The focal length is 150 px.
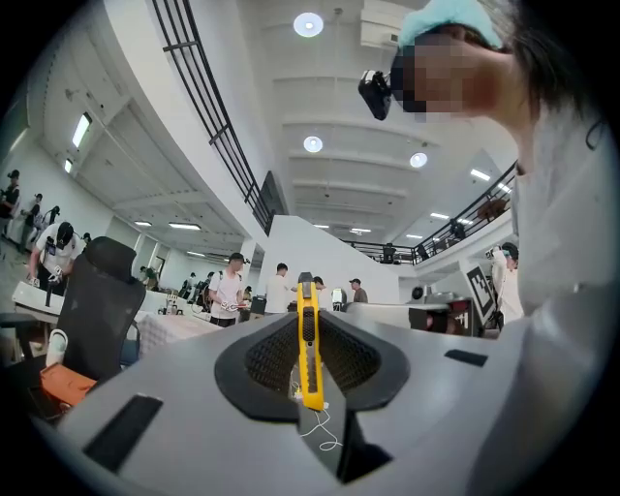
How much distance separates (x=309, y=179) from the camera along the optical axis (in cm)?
580.1

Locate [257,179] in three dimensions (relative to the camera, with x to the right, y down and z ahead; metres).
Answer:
(-1.416, -1.760, 3.737)

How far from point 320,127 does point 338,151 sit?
1.08m

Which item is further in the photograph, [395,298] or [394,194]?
[394,194]

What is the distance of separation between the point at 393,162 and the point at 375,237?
438.5cm

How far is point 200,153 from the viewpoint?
4.858 ft

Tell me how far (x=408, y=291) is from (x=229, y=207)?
259.30 inches

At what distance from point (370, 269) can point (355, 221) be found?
4333mm

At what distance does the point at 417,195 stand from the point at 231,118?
718.1cm

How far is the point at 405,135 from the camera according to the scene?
3476 mm

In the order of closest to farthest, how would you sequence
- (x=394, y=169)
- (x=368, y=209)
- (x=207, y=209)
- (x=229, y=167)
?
1. (x=229, y=167)
2. (x=207, y=209)
3. (x=394, y=169)
4. (x=368, y=209)

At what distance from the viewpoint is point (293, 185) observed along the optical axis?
20.062ft

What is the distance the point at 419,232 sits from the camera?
23.388 feet

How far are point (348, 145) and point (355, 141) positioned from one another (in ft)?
0.88

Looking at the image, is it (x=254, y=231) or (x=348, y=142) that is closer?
(x=254, y=231)

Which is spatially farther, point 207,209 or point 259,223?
point 259,223

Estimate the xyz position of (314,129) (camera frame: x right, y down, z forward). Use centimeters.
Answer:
(19.2, -368.2, 401.4)

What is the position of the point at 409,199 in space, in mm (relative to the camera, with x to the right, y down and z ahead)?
(4614, -2024, 5767)

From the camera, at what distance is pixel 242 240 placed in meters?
3.99

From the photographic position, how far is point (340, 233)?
8.02 meters

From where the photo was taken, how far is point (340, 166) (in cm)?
513.0

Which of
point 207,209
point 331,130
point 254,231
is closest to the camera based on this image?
point 207,209

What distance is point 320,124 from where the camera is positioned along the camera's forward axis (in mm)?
3851
